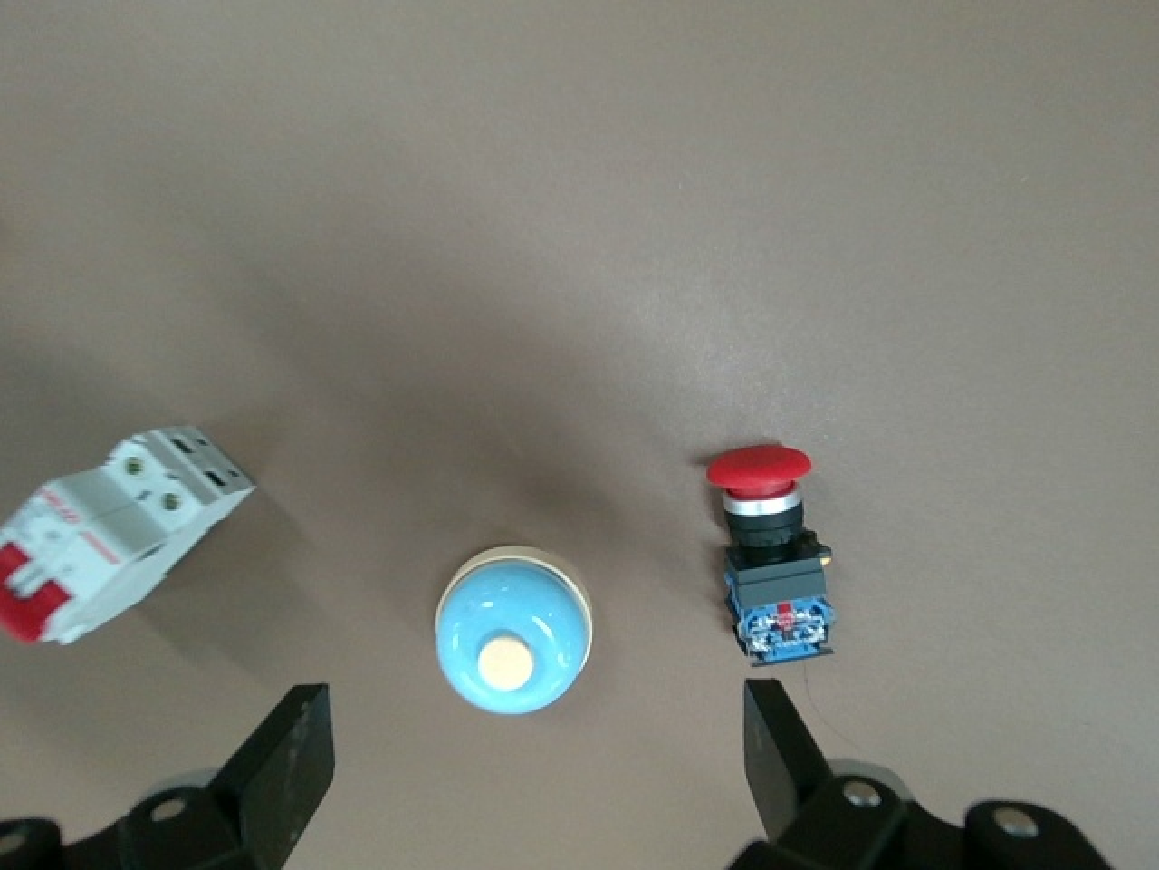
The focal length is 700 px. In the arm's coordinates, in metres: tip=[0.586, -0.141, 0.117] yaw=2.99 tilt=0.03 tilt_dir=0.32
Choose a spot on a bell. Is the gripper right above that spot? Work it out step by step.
Bell: at (515, 631)
Going straight down, the gripper lands at: (562, 544)
Error right in the image ≈ -0.016 m
Error up in the image ≈ -0.022 m
Image right, in the arm's axes = (cos(yaw), sin(yaw)) = (cos(2.99), sin(2.99)) = (-0.989, 0.151)
Image up, in the arm's axes = (-sin(yaw), cos(yaw)) = (-0.151, -0.989)
Move = error right × image right + error up × image up = -0.016 × (-0.989, 0.151) + (-0.022) × (-0.151, -0.989) = (0.019, 0.019) m
Goal = tip + move = (0.586, -0.141) + (0.019, 0.019) = (0.605, -0.122) m
Distance to move = √(0.019² + 0.019²) = 0.027 m
Lined up (within 0.02 m)? 0.027 ≥ 0.02, so no
